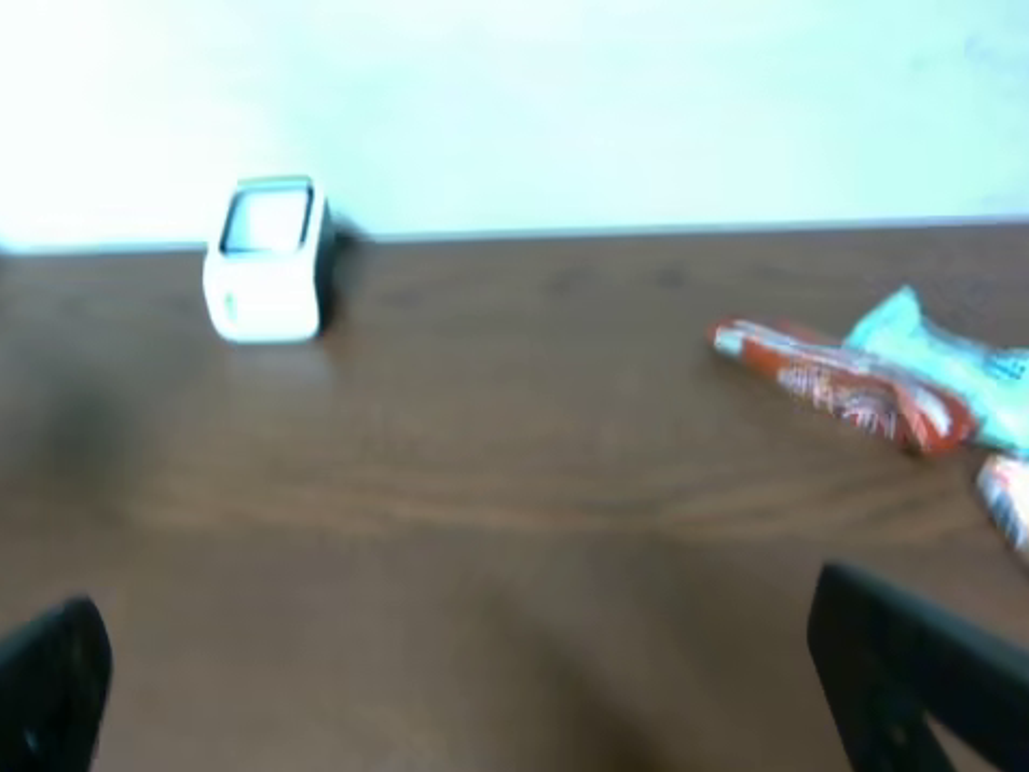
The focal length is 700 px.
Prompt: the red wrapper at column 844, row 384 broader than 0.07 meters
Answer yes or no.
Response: No.

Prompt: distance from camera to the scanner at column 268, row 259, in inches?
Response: 20.5 inches.

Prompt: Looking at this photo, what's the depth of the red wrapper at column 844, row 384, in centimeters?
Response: 42.4 centimeters.

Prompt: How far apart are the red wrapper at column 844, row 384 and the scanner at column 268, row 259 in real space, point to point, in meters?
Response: 0.397 meters.

